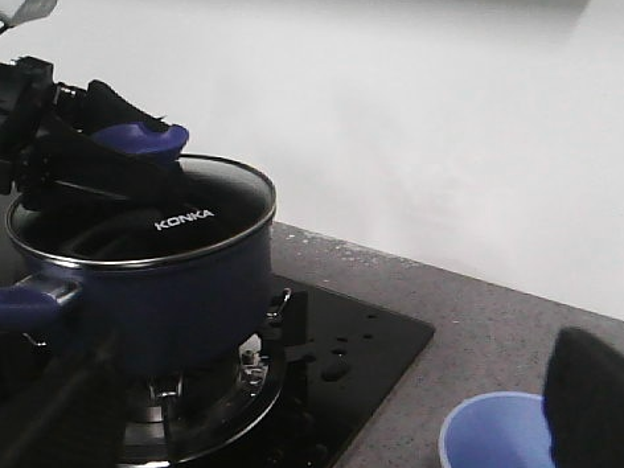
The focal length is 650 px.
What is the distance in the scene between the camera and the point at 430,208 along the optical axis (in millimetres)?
621

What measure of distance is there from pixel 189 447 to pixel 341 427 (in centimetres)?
10.0

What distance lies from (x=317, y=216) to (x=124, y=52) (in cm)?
29.5

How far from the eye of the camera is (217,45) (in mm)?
676

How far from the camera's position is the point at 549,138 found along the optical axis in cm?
53.3

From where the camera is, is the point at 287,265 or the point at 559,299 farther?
the point at 287,265

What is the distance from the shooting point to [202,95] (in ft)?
2.338

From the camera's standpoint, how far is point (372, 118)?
2.012 ft

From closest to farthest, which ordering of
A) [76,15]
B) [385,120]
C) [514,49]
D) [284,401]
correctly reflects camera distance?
[284,401] → [514,49] → [385,120] → [76,15]

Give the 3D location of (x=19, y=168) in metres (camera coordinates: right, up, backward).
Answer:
(-0.164, 0.037, -0.374)

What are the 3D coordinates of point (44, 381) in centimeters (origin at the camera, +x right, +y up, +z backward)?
(-3.9, -2.1, -9.8)

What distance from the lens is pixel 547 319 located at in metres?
0.559

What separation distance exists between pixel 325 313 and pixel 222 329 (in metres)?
0.171

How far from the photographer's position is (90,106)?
441 mm

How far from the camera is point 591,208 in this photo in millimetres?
541

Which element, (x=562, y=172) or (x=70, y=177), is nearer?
(x=70, y=177)

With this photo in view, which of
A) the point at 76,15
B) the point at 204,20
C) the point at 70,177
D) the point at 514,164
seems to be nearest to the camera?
the point at 70,177

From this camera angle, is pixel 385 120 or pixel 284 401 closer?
pixel 284 401

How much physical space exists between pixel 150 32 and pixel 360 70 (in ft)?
0.861

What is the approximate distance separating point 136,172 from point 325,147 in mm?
290

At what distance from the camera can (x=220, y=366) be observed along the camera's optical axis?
0.444m

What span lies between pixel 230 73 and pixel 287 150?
0.100m

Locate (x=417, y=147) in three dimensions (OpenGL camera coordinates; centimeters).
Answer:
(9.9, 8.1, -60.0)
